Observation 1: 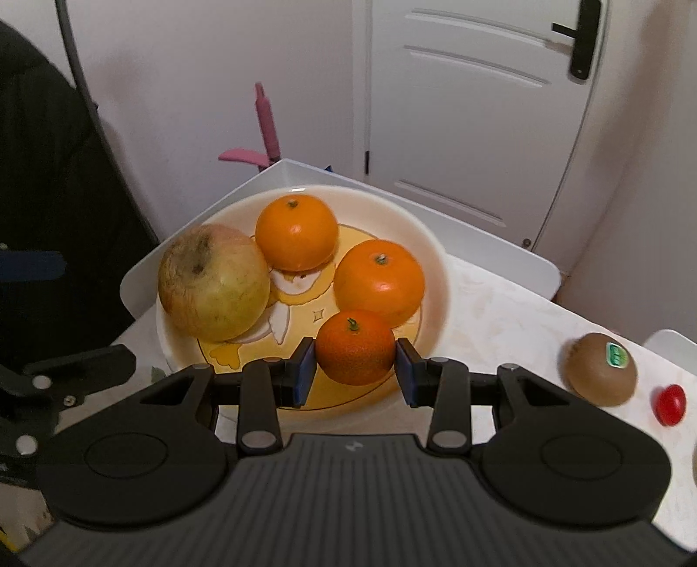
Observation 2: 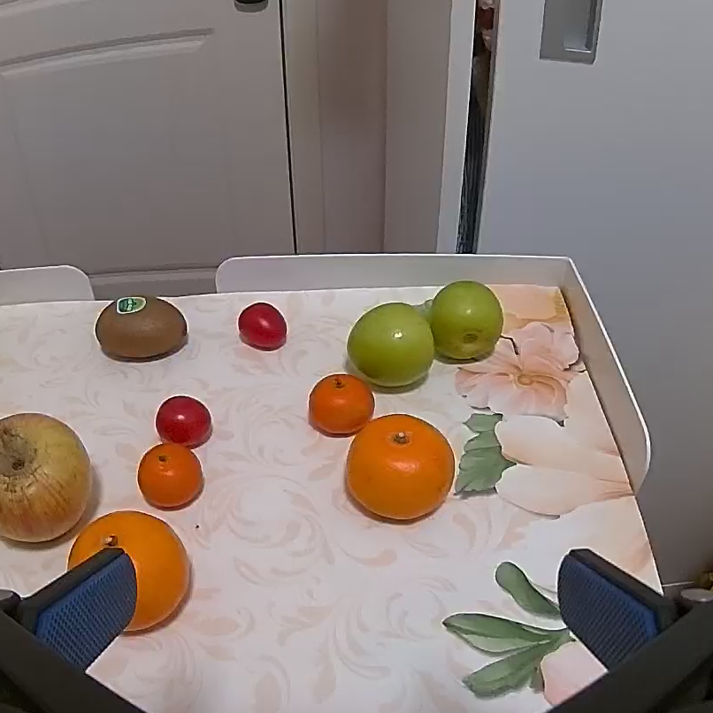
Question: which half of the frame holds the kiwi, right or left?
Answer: left

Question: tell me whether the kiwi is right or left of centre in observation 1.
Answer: right

